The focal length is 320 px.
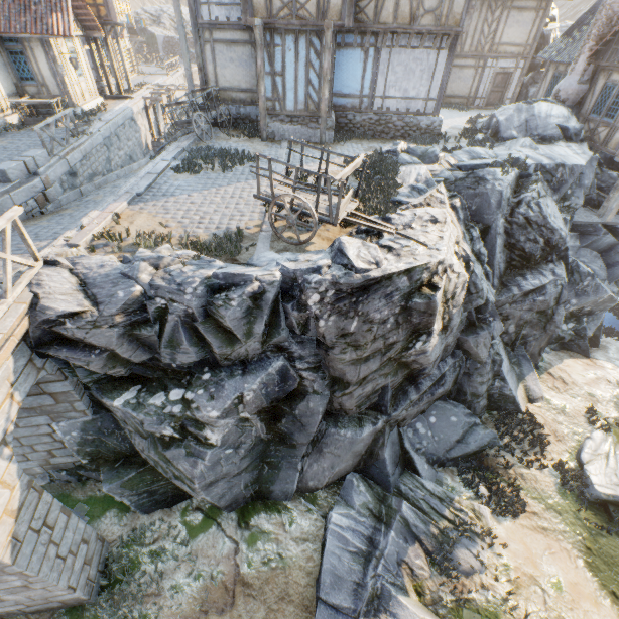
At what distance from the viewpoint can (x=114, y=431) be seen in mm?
8009

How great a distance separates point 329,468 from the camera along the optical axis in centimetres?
891

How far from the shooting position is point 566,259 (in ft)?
44.5

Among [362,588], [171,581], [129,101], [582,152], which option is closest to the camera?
[171,581]

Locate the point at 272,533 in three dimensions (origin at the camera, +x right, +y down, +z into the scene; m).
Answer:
(-0.98, 5.97, 8.65)

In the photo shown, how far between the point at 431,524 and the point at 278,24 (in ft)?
58.0

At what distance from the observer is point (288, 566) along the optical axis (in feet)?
26.9

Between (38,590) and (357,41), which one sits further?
(357,41)

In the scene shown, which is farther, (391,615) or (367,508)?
(367,508)

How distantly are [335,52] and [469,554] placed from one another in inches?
689

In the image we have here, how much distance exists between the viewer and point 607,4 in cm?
1433

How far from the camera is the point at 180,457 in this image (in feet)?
23.5

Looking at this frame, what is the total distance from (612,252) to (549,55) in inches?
471

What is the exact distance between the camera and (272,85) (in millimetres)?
13361

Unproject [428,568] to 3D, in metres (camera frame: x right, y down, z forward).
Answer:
(3.20, 6.93, 8.78)

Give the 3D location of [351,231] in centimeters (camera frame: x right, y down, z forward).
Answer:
(96, -180, 740)

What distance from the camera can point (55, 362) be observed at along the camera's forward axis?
21.0ft

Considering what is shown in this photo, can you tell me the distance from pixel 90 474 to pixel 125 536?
6.60 ft

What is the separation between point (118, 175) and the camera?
644 inches

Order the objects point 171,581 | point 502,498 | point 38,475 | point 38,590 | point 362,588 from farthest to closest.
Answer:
point 502,498 → point 38,475 → point 362,588 → point 171,581 → point 38,590

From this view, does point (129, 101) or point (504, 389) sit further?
point (129, 101)

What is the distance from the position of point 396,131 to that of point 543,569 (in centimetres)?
1705

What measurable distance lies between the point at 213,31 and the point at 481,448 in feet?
65.5
